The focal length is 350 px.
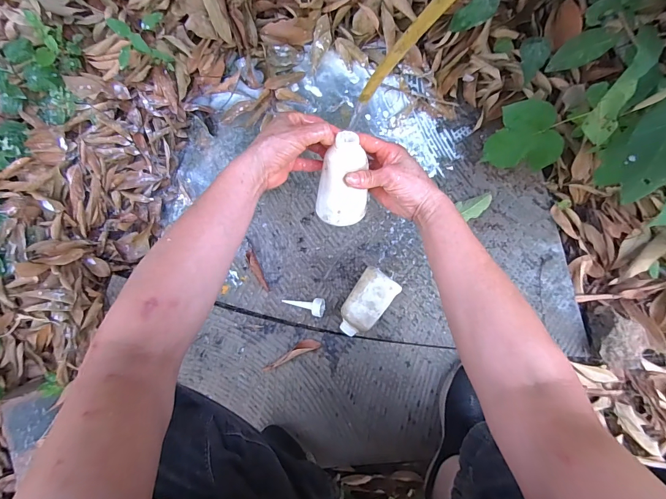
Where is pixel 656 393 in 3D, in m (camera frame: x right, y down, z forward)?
(0.471, 0.209, 0.547)

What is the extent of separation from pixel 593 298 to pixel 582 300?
15 millimetres

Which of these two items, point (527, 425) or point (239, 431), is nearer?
point (527, 425)

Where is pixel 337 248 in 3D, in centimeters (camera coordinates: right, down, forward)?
(0.6, -0.2, 60.3)

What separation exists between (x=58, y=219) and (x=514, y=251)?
807 mm

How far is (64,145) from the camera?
2.042 feet

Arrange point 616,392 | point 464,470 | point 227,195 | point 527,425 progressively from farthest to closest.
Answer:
1. point 616,392
2. point 464,470
3. point 227,195
4. point 527,425

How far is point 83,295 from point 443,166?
678 mm

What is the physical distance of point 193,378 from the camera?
59.7cm

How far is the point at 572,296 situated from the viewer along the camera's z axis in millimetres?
574

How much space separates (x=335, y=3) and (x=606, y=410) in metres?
0.80

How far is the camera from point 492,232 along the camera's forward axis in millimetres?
591

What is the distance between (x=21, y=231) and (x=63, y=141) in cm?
18.3

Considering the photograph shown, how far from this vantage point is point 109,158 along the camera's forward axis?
62.9 centimetres

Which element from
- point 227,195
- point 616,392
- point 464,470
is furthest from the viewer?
point 616,392

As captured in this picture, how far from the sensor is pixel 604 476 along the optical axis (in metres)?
0.22

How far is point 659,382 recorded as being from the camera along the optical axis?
1.806 ft

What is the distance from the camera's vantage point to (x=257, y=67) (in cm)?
63.8

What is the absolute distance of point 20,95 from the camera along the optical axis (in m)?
0.59

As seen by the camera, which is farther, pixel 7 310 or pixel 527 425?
pixel 7 310

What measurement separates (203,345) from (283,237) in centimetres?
23.3

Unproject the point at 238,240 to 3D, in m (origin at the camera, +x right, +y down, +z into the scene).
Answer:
(-0.096, -0.010, 0.342)
